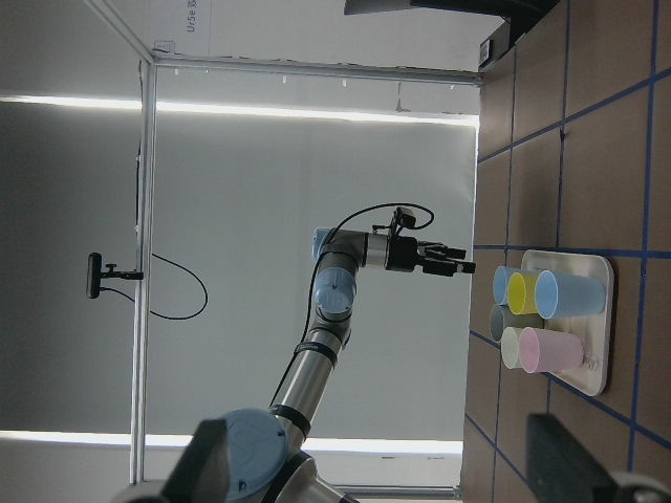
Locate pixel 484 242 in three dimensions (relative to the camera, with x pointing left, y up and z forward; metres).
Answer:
(-0.381, 0.016, 1.287)

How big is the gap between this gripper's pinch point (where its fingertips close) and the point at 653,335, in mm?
630

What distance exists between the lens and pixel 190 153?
2.54 meters

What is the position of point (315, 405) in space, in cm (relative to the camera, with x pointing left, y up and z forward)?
(4.4, -26.0, 80.6)

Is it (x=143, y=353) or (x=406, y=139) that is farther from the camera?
(x=406, y=139)

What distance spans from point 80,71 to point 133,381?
1.89 meters

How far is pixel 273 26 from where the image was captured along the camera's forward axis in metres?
2.53

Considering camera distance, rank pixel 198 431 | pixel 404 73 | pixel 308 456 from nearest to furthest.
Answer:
pixel 198 431 → pixel 308 456 → pixel 404 73

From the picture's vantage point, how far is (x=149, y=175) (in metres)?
1.31

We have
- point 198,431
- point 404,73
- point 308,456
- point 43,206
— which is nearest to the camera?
point 198,431

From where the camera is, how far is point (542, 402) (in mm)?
936

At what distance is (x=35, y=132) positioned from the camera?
2485 millimetres

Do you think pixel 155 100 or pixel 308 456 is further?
pixel 155 100

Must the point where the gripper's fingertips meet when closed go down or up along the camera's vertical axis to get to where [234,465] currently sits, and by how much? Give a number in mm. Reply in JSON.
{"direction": "down", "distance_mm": 183}

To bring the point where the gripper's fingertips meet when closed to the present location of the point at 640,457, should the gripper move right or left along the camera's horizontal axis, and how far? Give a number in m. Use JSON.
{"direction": "right", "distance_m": 0.395}

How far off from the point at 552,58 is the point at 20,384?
283.6 cm

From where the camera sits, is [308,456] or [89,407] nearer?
[308,456]

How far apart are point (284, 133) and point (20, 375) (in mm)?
1877

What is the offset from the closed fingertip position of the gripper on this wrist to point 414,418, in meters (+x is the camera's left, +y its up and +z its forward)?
(-0.381, -0.849, 2.431)

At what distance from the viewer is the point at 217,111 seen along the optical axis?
8.313 ft

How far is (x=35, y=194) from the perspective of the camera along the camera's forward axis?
249.3cm

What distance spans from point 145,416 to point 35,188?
173.0 cm

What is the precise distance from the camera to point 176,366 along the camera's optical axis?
8.419 feet

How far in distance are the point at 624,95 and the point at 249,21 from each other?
2236mm

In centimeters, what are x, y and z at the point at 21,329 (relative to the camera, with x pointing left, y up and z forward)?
(166.5, -42.2, 251.3)

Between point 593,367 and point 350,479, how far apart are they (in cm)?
210.6

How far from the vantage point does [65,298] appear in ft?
8.24
